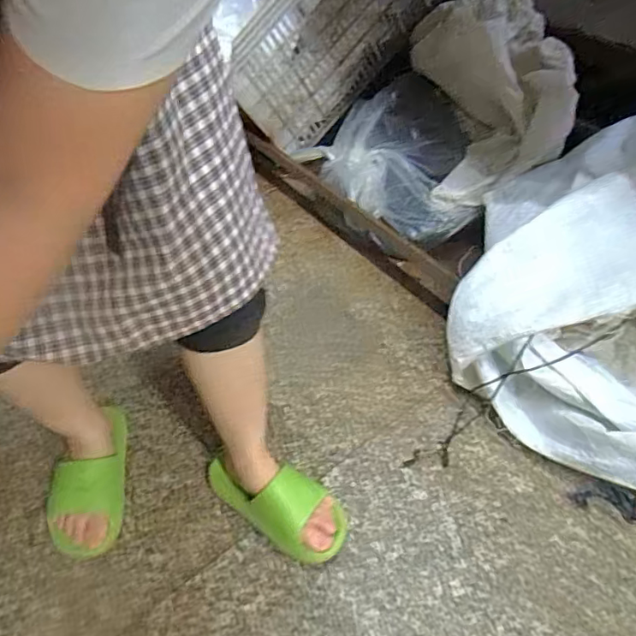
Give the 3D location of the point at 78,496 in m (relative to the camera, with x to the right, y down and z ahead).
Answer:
(-0.361, 0.268, 0.836)

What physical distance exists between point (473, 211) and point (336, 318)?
39.4cm

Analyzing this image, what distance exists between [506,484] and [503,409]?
0.399ft

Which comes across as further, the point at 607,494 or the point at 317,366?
the point at 317,366

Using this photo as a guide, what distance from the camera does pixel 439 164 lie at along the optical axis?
131.2 cm

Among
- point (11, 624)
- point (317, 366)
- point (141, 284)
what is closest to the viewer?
point (141, 284)

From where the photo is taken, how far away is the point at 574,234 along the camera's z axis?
943mm

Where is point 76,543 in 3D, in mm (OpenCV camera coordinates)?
(-349, 325, 806)

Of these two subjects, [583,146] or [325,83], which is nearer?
[583,146]

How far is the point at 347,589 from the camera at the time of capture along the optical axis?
81.1 cm

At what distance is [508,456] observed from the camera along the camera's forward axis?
3.132ft

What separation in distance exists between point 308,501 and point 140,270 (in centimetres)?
45.8

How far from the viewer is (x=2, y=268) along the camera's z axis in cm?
28.6

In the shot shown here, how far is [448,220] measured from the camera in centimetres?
121.6

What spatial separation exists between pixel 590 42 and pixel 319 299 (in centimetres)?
87.3

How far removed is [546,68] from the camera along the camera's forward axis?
1196mm

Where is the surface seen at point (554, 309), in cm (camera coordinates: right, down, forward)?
(37.9, -1.5, 88.6)

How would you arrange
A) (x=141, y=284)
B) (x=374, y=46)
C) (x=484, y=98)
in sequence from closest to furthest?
(x=141, y=284) → (x=484, y=98) → (x=374, y=46)

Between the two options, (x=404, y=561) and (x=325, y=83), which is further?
(x=325, y=83)

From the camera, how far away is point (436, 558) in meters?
0.84

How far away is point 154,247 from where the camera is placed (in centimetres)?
50.2

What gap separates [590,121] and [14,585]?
4.459 feet

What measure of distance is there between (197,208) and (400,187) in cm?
85.7
